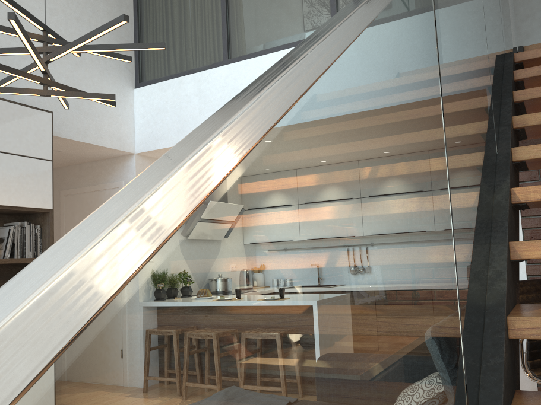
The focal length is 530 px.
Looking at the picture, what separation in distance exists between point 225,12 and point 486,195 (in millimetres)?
4257

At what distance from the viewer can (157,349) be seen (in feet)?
0.78

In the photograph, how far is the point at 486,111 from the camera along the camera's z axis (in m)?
1.69

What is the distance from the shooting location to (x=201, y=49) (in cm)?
529

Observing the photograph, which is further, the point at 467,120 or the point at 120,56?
the point at 120,56

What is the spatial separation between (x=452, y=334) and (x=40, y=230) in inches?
156

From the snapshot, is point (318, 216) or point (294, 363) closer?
point (294, 363)

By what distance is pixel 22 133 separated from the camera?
400 centimetres

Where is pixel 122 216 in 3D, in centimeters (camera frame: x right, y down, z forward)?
(-6, 1, 22)

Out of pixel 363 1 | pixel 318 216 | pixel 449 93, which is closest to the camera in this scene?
pixel 318 216

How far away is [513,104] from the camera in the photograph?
2.40 metres

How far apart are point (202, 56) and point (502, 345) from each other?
468 cm

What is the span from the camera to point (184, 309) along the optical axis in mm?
258

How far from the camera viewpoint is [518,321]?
3.90 ft

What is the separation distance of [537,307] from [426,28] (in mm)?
846

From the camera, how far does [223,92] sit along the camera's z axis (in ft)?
16.6

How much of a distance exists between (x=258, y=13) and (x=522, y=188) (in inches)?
153

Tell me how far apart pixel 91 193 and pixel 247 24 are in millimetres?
2510

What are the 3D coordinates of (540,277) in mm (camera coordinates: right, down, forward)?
(1882, 521, 3652)

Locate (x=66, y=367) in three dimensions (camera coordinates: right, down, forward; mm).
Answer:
(-75, 61, 195)

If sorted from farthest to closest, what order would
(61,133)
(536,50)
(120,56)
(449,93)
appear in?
(61,133), (536,50), (120,56), (449,93)

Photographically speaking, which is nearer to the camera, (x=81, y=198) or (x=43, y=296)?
(x=43, y=296)

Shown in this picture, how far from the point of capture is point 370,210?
0.53 meters
